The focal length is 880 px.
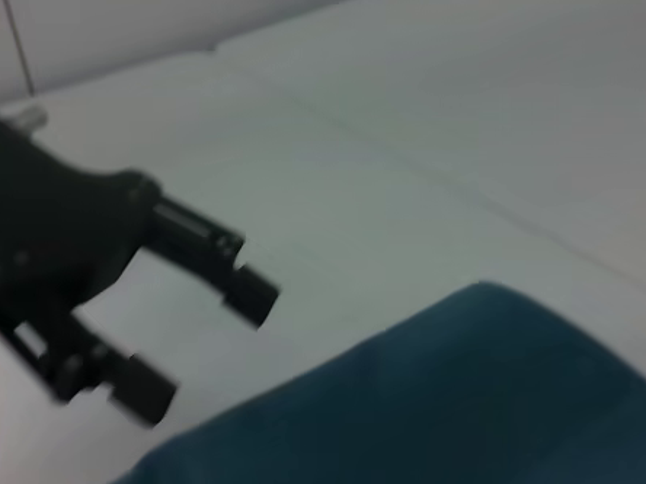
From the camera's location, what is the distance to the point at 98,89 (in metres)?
0.838

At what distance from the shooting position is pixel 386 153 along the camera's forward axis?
26.83 inches

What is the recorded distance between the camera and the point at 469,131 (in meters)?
0.698

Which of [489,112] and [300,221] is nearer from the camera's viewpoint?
[300,221]

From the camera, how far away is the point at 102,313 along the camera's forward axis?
21.08 inches

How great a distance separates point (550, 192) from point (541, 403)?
0.675 ft

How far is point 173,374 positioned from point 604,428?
0.225 metres

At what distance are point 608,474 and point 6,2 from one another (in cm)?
66.8

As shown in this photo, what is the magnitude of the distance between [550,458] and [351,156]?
0.329 m

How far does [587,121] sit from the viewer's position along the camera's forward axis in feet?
2.256

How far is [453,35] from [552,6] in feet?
0.374

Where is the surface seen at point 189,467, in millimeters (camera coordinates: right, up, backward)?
(-65, -110, -425)

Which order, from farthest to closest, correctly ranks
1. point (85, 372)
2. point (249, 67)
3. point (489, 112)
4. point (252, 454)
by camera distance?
point (249, 67) > point (489, 112) > point (252, 454) > point (85, 372)

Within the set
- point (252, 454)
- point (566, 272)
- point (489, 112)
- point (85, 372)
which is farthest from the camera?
point (489, 112)

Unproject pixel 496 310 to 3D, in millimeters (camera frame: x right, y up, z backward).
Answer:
(99, -39, -506)

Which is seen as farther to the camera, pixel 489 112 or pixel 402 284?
pixel 489 112

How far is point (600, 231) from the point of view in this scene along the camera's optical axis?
1.846ft

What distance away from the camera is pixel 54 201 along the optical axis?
33.7 centimetres

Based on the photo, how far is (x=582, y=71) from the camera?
76.6cm

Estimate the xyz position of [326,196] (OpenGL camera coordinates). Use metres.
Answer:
(0.003, 0.032, -0.634)

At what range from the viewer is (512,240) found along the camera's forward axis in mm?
564

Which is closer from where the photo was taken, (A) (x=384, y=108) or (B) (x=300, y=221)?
(B) (x=300, y=221)

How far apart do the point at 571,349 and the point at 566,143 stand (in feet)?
0.774
